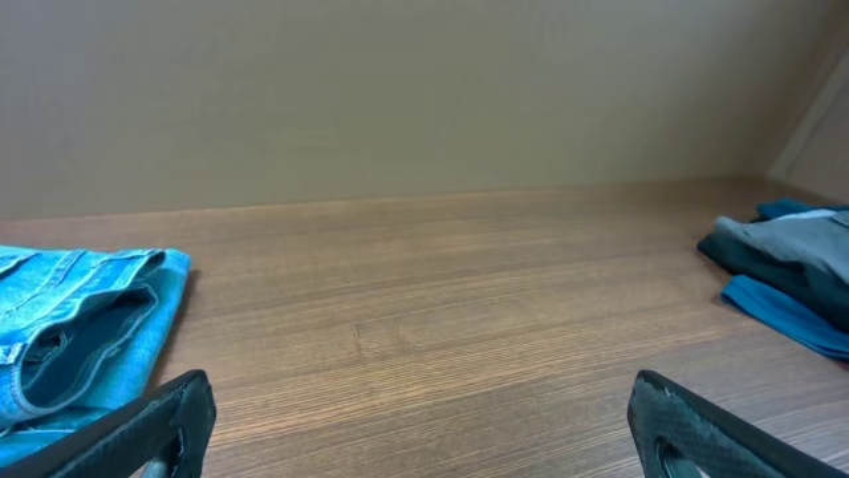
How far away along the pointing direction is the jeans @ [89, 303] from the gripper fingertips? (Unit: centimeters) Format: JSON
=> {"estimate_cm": 17.2}
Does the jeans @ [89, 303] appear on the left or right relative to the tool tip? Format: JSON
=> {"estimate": "left"}
